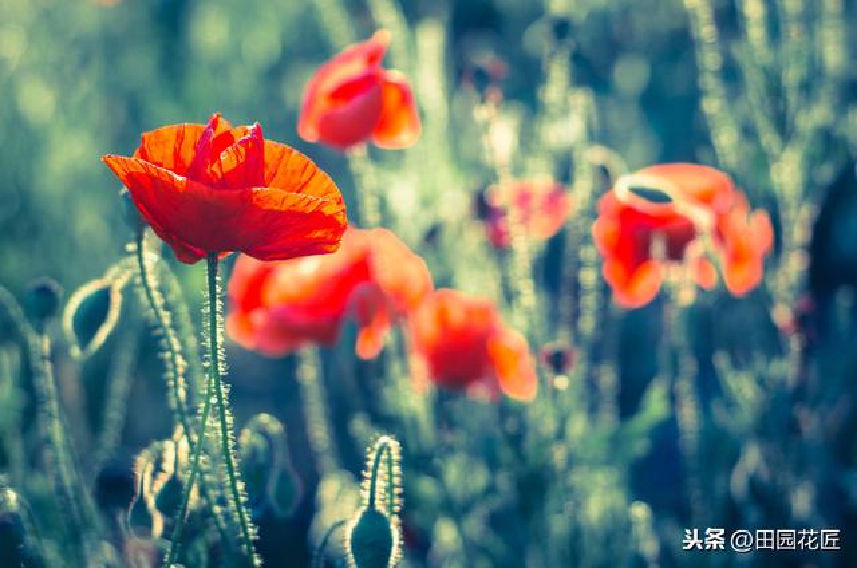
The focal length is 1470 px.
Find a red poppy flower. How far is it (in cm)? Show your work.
Pixel: (232, 192)
Opposite edges: (103, 157), (344, 221)
Size in pixels = sqrt((344 - 103)**2 + (221 - 157)**2) = 249 px
True size ~ 7.0 cm
Distance from the camera = focal length * true size / size in pixels = 1470 * 7.0 / 249 = 41.3 cm
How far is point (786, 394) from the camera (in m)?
0.605
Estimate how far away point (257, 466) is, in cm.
49.4
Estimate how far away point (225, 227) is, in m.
0.409
